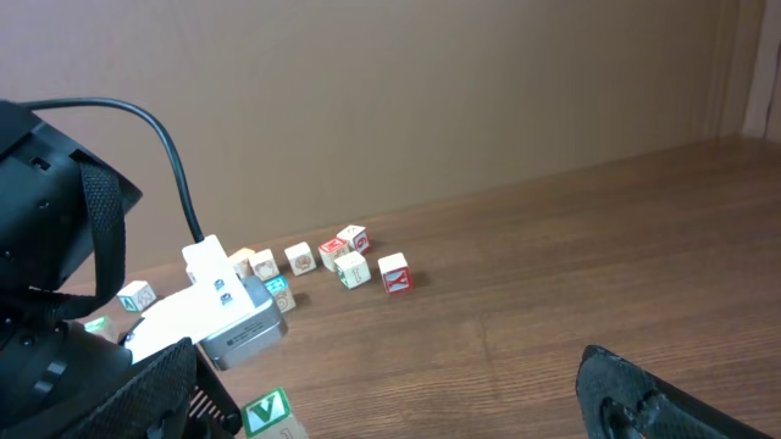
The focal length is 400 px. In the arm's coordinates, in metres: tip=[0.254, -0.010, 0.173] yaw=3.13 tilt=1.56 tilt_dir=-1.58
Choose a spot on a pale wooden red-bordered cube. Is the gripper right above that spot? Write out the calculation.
Pale wooden red-bordered cube: pixel (394, 268)
Spot straight below the gripper: below the image
Gap right in the image ≈ -0.029 m
Gap up in the image ≈ 0.297 m
Image right, in the arm's axes = (cos(yaw), sin(yaw)) = (cos(3.13), sin(3.13)) = (-1.000, 0.012)
Image up, in the arm's axes = (-sin(yaw), cos(yaw)) = (-0.012, -1.000)
Move = gap right × image right + gap up × image up = -0.029 × (-1.000, 0.012) + 0.297 × (-0.012, -1.000) = (0.025, -0.297) m
Target = tip + move = (0.254, -0.010) + (0.025, -0.297) = (0.279, -0.307) m
Distance to move = √(0.025² + (-0.297)²) = 0.298 m
Lined up (within 0.02 m)? 0.298 ≥ 0.02, so no
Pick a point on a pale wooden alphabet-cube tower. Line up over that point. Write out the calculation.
Pale wooden alphabet-cube tower: pixel (334, 249)
Spot straight below the gripper: below the image
Gap right in the image ≈ -0.106 m
Gap up in the image ≈ 0.368 m
Image right, in the arm's axes = (cos(yaw), sin(yaw)) = (cos(3.13), sin(3.13)) = (-1.000, 0.012)
Image up, in the arm's axes = (-sin(yaw), cos(yaw)) = (-0.012, -1.000)
Move = gap right × image right + gap up × image up = -0.106 × (-1.000, 0.012) + 0.368 × (-0.012, -1.000) = (0.102, -0.369) m
Target = tip + move = (0.254, -0.010) + (0.102, -0.369) = (0.356, -0.379) m
Distance to move = √(0.102² + (-0.369)²) = 0.383 m
Lined up before the move (within 0.02 m)? 0.383 ≥ 0.02, so no
